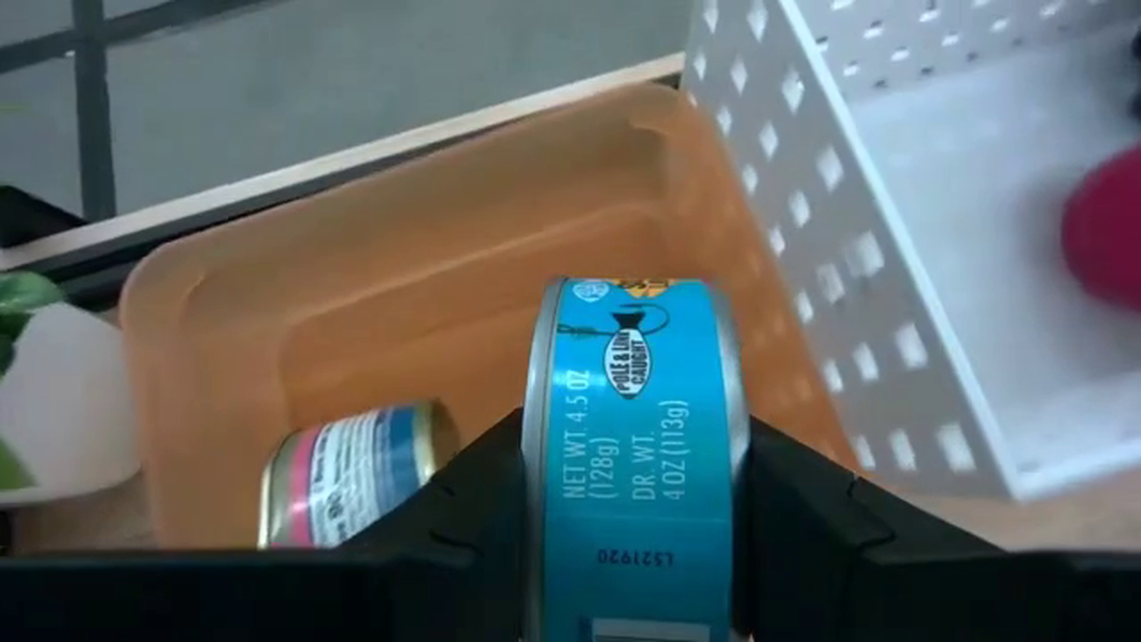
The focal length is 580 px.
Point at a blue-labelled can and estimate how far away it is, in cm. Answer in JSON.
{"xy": [635, 416], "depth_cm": 8.6}
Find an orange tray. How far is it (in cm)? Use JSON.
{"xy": [343, 305], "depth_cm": 23.6}
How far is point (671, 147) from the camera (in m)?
0.210
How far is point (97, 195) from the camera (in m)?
1.250
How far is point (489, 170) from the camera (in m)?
0.201
